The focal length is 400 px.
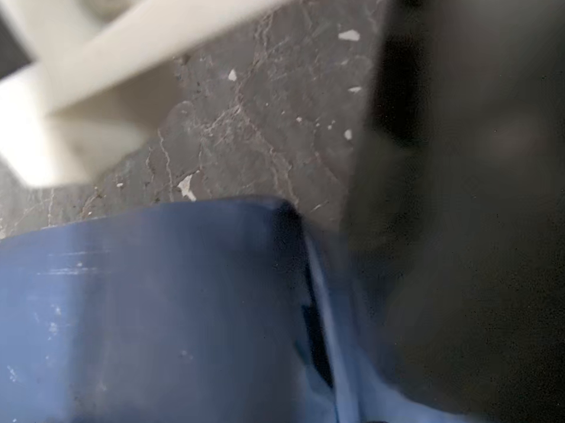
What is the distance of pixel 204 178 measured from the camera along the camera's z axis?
163 millimetres

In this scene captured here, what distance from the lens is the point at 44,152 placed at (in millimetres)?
62

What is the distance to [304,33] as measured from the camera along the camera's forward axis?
0.496 ft

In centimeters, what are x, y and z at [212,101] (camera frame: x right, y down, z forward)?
(-3.0, -4.2, 16.3)

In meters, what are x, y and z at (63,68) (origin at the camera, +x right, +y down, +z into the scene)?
(-0.032, -0.019, 0.054)

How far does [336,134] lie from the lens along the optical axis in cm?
14.5

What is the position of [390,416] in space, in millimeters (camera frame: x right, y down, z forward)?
(26, 48, 103)

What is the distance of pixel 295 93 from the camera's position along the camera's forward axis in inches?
5.94

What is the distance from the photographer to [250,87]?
157mm

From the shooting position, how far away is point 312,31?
0.492ft

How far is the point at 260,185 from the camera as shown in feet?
0.502

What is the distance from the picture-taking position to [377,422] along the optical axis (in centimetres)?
9.7
